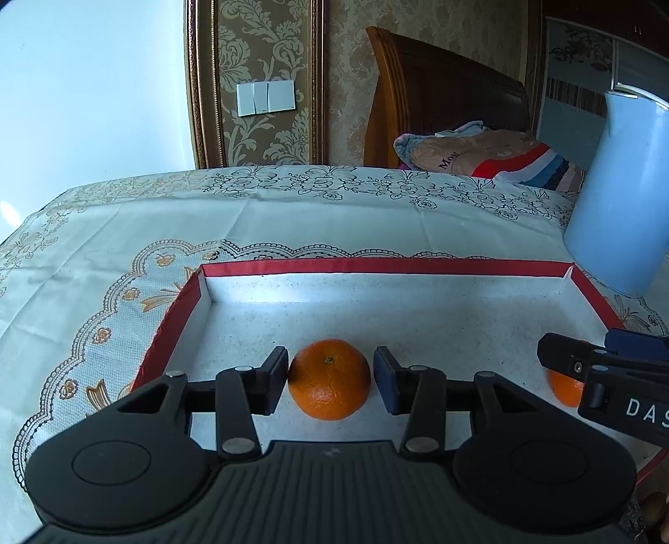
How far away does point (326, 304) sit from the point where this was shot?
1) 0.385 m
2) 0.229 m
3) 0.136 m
2
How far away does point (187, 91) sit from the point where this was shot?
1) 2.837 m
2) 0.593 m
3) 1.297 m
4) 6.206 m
2
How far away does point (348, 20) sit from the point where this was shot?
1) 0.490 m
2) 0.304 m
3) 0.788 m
3
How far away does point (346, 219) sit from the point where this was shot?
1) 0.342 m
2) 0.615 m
1
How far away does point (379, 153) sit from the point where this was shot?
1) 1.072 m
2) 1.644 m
1
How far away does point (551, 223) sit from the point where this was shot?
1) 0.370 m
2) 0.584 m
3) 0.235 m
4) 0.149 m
1
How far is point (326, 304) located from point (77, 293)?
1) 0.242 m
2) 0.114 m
1
